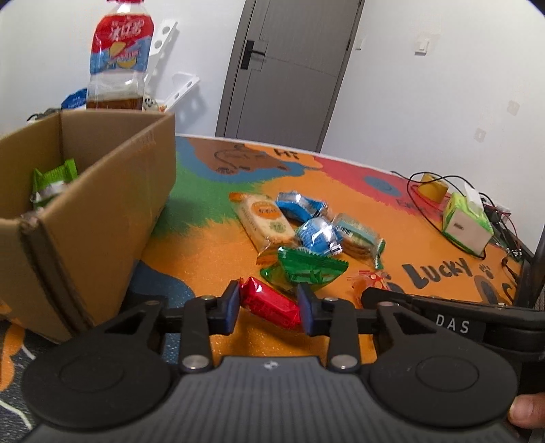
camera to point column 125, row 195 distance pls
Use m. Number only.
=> 0.129
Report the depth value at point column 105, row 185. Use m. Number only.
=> 0.103
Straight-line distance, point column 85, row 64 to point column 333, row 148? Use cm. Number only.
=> 205.1
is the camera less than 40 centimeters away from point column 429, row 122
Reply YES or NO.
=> NO.
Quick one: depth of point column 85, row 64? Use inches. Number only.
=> 47.3
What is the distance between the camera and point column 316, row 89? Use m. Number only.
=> 1.730
